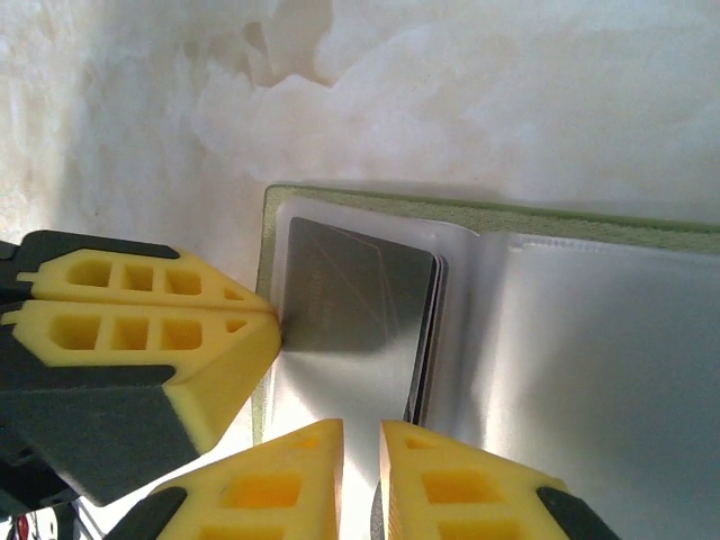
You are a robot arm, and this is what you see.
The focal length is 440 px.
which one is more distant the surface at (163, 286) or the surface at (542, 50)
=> the surface at (163, 286)
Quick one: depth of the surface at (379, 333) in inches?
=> ~4.7 in
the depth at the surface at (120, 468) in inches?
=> ~4.5 in
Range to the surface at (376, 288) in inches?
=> ~4.7 in
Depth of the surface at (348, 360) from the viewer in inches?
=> ~5.0 in
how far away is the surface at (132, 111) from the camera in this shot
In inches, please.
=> ~7.8 in
